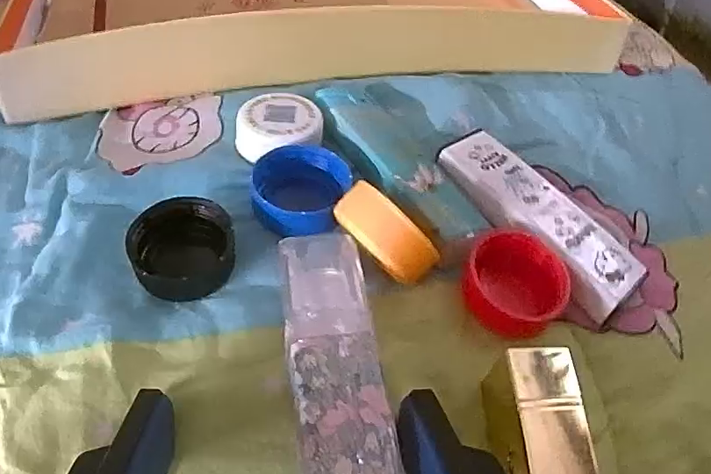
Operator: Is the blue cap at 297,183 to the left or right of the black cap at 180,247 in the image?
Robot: right
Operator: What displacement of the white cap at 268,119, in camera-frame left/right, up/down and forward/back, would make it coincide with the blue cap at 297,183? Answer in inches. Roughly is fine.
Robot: 0 inches to the right, 1 inch down and 0 inches back
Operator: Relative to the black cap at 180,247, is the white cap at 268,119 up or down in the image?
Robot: up
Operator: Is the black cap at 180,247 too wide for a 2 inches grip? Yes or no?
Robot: no
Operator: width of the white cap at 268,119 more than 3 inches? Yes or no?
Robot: no
